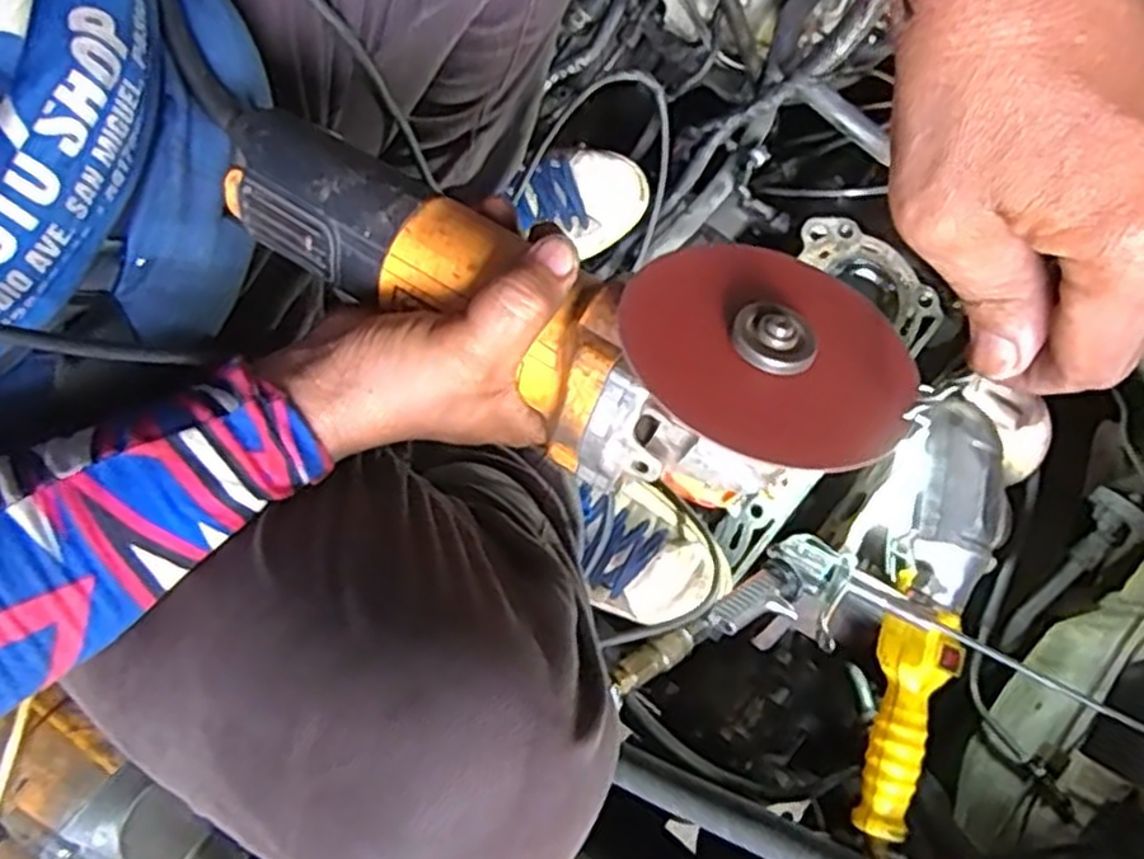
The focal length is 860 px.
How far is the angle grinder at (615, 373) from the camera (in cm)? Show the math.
Edge pixels: (224, 198), (915, 396)
True size ≈ 27.3 cm
Size in the image = √((915 - 224)² + (396 - 198)²) = 719 px
Depth = focal length · true size / size in the image = 860 · 27.3 / 719 = 32.7 cm
